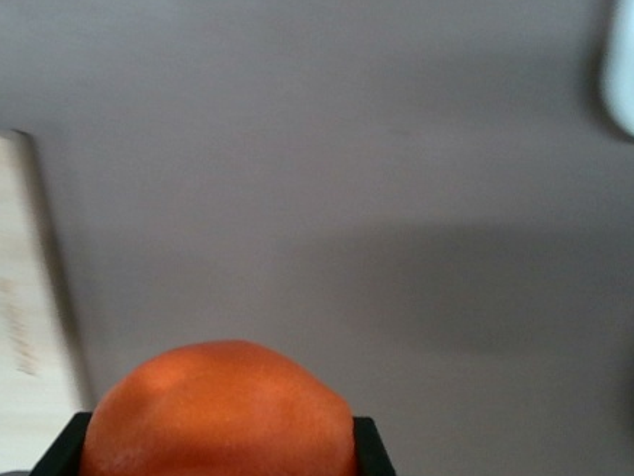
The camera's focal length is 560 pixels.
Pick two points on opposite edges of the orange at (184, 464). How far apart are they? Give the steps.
Real size ≈ 6.2 cm
Edge pixels: (81, 464), (354, 464)
Size in the image = 354 - 81 = 273 px
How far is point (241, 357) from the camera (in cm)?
13.4
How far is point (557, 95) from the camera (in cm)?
27.3
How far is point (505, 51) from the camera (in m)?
0.27
